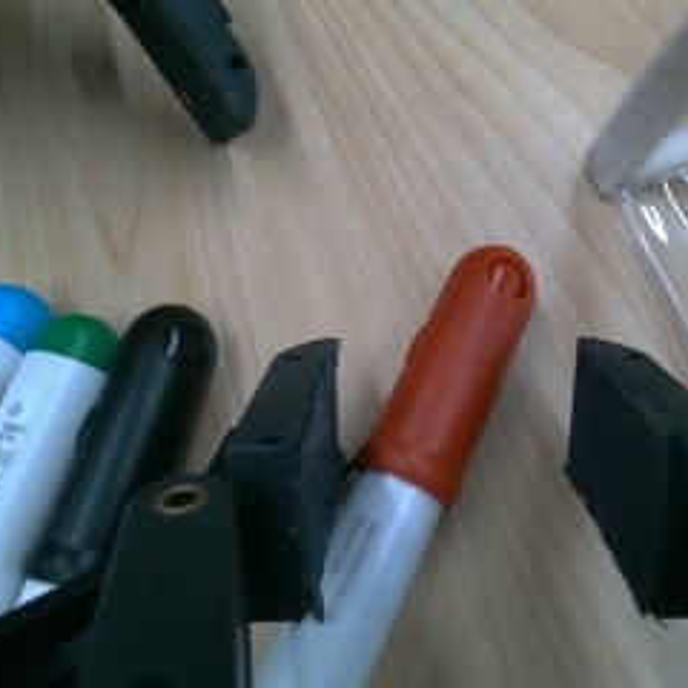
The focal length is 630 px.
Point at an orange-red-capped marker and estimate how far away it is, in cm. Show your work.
Position in the image: (414, 457)
Opposite edges: (358, 456), (455, 500)
Size in the image = √((455 − 358)² + (500 − 456)²) = 107 px
True size ≈ 1.6 cm
Distance from the camera = focal length × true size / size in the image = 630 × 1.6 / 107 = 9.4 cm
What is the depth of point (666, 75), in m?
0.103
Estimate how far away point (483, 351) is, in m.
0.100
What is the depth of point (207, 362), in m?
0.105
